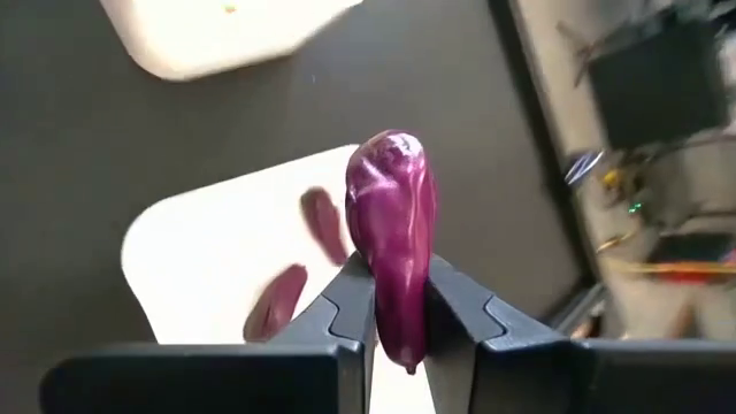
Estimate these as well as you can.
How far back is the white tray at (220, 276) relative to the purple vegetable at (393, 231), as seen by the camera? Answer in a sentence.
I'd say 156 mm.

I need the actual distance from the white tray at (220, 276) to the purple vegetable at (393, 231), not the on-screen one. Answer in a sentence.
It comes to 191 mm.

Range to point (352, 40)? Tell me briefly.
Looks like 326 mm.

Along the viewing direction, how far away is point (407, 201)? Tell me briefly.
Roughly 89 mm from the viewpoint.

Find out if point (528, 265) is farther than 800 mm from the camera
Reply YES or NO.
NO

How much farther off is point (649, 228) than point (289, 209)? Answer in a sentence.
I'd say 2245 mm.

